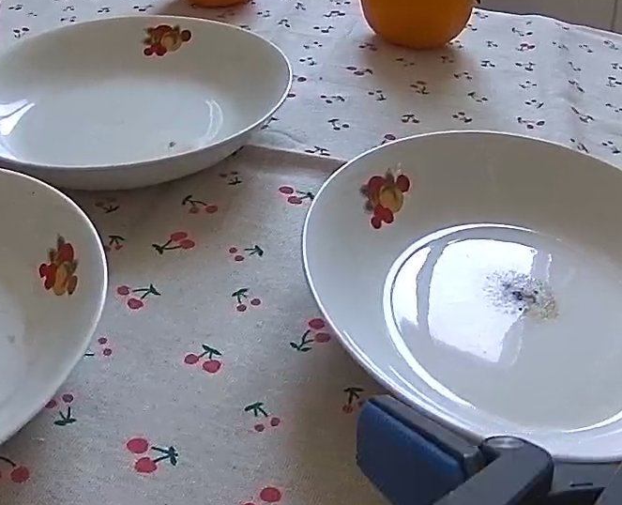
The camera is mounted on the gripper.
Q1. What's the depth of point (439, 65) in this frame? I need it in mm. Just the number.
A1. 464

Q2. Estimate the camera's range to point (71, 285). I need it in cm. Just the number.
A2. 24.1

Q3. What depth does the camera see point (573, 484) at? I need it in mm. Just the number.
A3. 86

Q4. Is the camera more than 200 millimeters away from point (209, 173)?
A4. yes

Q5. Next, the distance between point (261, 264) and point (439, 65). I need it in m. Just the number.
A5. 0.243

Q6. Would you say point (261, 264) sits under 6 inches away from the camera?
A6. no

